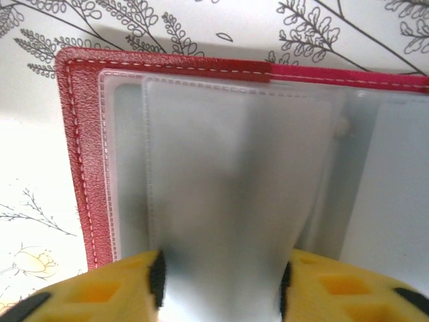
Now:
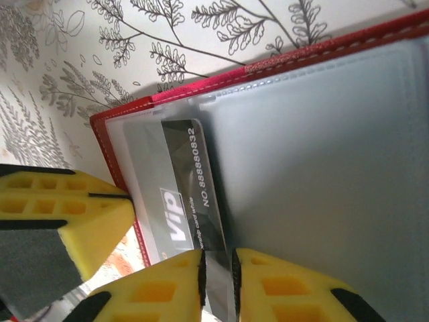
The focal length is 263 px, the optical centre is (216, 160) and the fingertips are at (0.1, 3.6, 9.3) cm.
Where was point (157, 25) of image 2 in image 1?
out of view
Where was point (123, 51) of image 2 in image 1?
out of view
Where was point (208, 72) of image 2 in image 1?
[366, 63]
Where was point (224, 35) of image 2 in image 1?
[409, 29]
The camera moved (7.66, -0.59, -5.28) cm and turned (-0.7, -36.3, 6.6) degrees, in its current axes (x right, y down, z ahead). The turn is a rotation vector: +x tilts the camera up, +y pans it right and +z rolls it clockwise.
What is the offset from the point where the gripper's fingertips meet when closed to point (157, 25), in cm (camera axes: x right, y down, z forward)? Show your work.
Match in image 1: out of view, so can't triangulate
Estimated depth: about 9.4 cm
Right of the camera = (x - centre x) * depth / focal length = (157 - 216) * 9.4 / 263 = -2.1 cm
Down from the camera = (y - centre y) * depth / focal length = (25 - 160) * 9.4 / 263 = -4.8 cm
Offset = (right, down, depth) - fingertips = (-2.1, -4.8, 9.4) - (0.1, 3.6, 9.3) = (-2.2, -8.4, 0.1) cm
Between the fingers? no
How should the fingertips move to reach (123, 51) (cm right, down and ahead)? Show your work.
Match in image 1: out of view, so can't triangulate
Estimated depth: about 11.0 cm
Right of the camera = (x - centre x) * depth / focal length = (123 - 216) * 11.0 / 263 = -3.9 cm
Down from the camera = (y - centre y) * depth / focal length = (51 - 160) * 11.0 / 263 = -4.6 cm
Offset = (right, down, depth) - fingertips = (-3.9, -4.6, 11.0) - (0.1, 3.6, 9.3) = (-4.0, -8.2, 1.7) cm
Between the fingers? no
